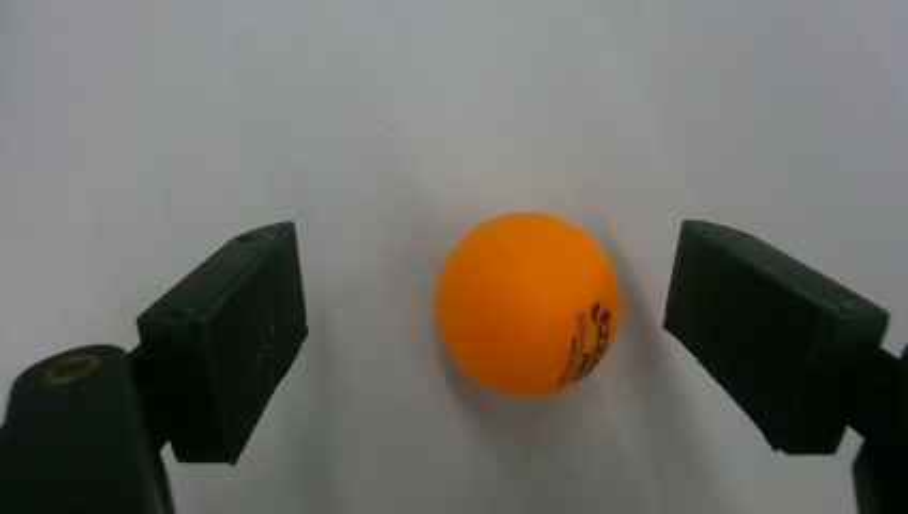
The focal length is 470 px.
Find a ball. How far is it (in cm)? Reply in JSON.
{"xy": [527, 303], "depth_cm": 8.7}
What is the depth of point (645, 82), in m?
0.13
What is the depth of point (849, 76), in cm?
12.7
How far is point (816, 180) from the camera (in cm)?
12.4
